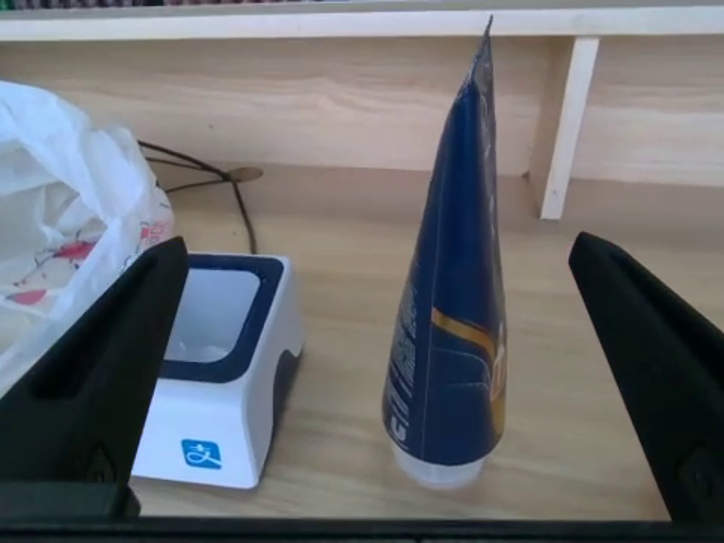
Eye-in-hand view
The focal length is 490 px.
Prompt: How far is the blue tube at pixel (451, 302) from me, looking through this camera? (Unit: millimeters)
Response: About 159 mm

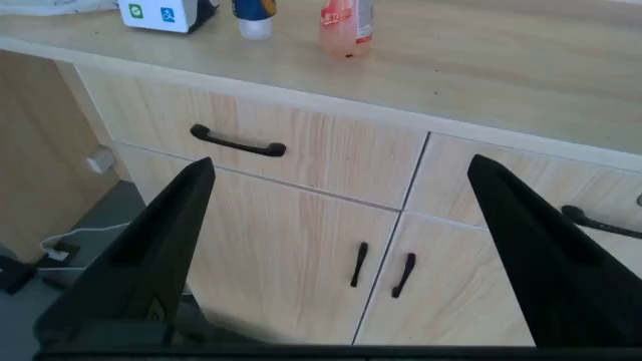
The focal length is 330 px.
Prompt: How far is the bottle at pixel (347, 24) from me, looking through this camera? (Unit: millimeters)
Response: About 365 mm

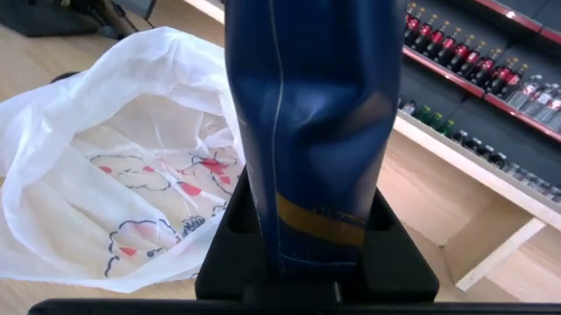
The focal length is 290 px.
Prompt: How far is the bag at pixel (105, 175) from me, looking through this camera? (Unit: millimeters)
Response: About 300 mm

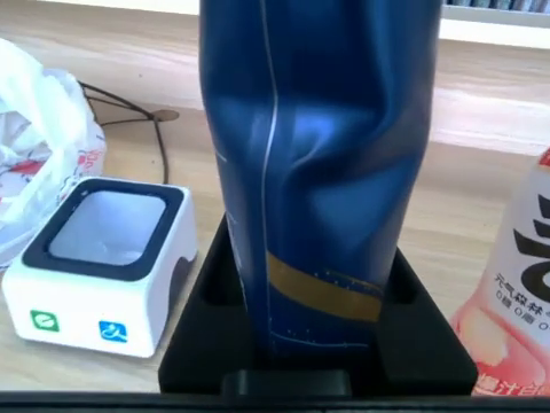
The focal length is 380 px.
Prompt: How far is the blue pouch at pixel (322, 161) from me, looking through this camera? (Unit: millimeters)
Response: About 49 mm

